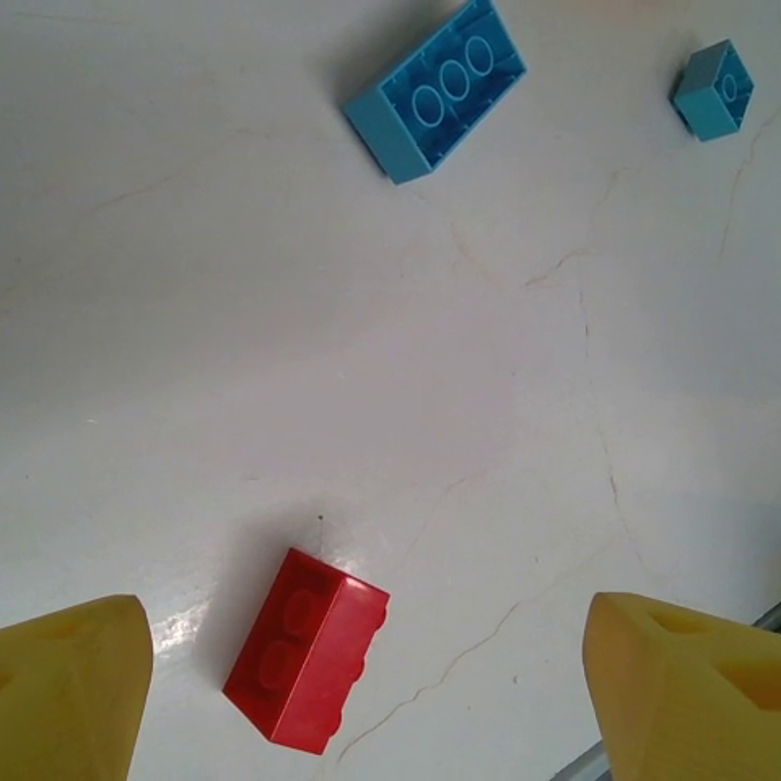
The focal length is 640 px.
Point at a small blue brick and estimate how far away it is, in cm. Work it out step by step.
Pixel: (422, 109)
Edge pixels: (411, 54), (472, 128)
Size in the image = √((472 - 411)² + (128 - 54)²) = 96 px
Physical size ≈ 3.1 cm
Distance = focal length · physical size / size in the image = 640 · 3.1 / 96 = 20.7 cm
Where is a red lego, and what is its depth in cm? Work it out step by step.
Pixel: (301, 658)
Edge pixels: (267, 736), (344, 573)
Size in the image = √((344 - 267)² + (736 - 573)²) = 180 px
Physical size ≈ 4.7 cm
Distance = focal length · physical size / size in the image = 640 · 4.7 / 180 = 16.7 cm
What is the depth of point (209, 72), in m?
0.186
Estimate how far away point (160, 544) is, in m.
0.181
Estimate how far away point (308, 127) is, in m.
0.205
